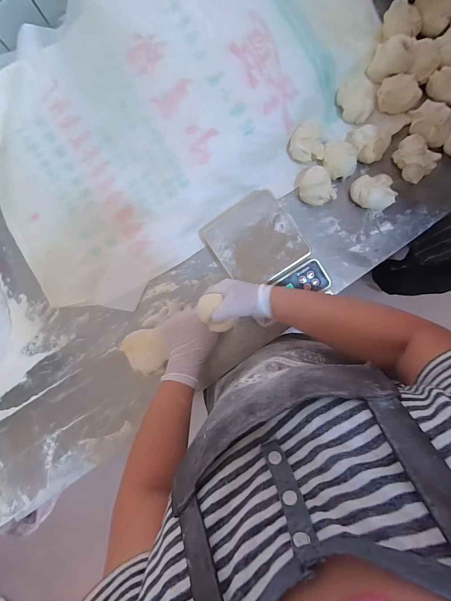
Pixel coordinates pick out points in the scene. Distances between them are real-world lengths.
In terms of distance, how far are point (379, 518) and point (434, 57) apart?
71.5 cm

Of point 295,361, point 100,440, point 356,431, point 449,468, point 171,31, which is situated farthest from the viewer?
point 100,440

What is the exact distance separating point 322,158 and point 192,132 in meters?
0.24

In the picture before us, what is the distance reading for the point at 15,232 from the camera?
62.6 cm

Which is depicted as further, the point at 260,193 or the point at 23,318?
the point at 23,318

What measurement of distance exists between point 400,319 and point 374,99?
0.45 metres

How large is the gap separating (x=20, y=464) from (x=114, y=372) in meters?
0.30

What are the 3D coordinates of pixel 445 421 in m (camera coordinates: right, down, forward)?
(0.138, 0.077, 0.196)

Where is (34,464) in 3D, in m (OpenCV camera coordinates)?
(-0.417, 0.358, 0.625)

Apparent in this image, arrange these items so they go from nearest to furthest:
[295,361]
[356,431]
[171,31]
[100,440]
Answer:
[356,431], [295,361], [171,31], [100,440]

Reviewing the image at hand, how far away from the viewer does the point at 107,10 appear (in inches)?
21.32

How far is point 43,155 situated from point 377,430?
2.391ft

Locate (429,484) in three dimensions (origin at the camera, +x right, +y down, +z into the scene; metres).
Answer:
(0.115, 0.104, 0.174)

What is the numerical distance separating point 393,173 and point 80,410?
2.571 ft

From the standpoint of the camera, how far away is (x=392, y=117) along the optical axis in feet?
1.94

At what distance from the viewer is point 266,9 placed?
1.693 feet

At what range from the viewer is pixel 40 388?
630 mm

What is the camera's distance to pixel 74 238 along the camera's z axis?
0.62m

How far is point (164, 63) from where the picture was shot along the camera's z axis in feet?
1.73

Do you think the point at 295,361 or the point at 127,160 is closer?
the point at 295,361

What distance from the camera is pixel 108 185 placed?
605 millimetres

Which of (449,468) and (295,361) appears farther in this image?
(295,361)

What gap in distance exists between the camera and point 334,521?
0.19m
